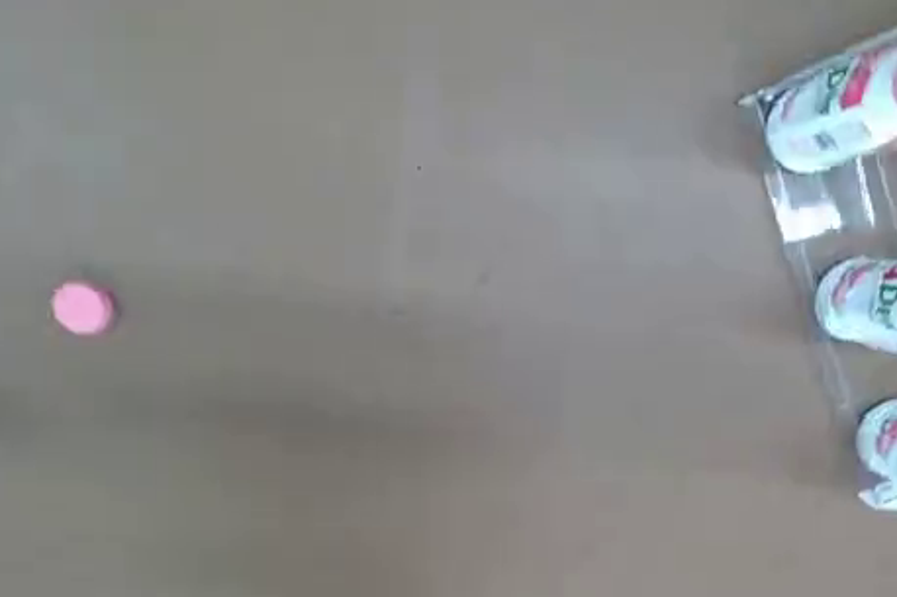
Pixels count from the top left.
true width of the pink cap seen at (81, 310) = 1.9 inches
sensor-to-pink cap seen at (81, 310) distance = 22.9 inches
